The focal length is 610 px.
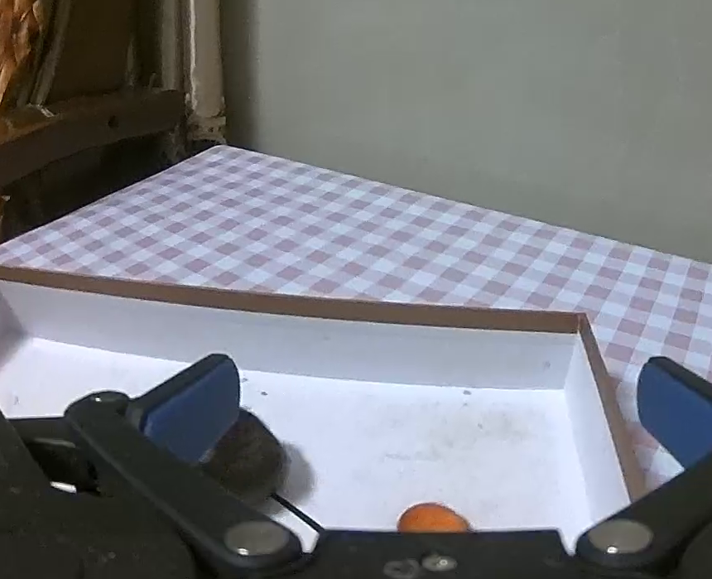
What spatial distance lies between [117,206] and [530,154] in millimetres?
357

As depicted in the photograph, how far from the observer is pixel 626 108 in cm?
42.8

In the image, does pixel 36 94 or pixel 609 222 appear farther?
pixel 36 94

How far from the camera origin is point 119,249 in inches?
17.19

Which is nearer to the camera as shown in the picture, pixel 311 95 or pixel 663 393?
pixel 663 393

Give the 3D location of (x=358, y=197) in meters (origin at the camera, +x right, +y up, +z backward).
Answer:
(0.002, 0.077, -0.514)

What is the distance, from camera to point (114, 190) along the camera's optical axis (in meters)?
0.606

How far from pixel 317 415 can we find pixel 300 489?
4.6cm

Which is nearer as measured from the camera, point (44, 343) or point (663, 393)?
point (663, 393)

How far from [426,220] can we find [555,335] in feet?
0.702

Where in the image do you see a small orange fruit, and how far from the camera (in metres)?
[431,519], 0.202 metres

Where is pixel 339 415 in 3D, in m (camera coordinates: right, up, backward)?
(-0.008, -0.059, -0.285)

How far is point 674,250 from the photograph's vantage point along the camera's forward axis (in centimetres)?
44.9

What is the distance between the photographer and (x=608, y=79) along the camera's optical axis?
0.426 metres

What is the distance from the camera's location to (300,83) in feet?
2.017

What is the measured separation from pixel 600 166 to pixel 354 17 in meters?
0.269

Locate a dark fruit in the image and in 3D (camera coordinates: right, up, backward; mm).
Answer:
(247, 455), at (-43, -64, -230)

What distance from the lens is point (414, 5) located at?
50.1 cm

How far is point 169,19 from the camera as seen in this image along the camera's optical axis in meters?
0.613
